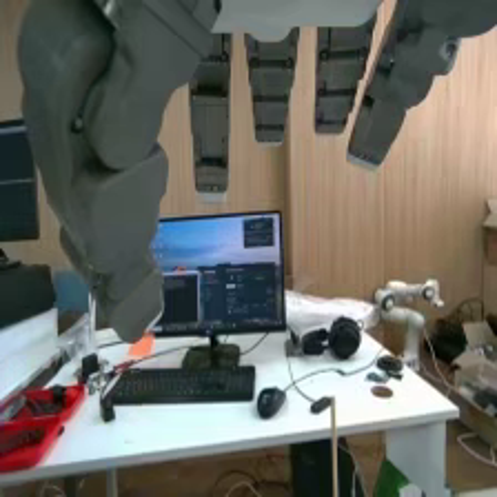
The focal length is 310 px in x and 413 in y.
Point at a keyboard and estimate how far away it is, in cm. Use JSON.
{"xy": [134, 387], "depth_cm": 92.8}
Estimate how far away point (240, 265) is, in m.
1.072
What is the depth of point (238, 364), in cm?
104.1
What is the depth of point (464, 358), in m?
2.140
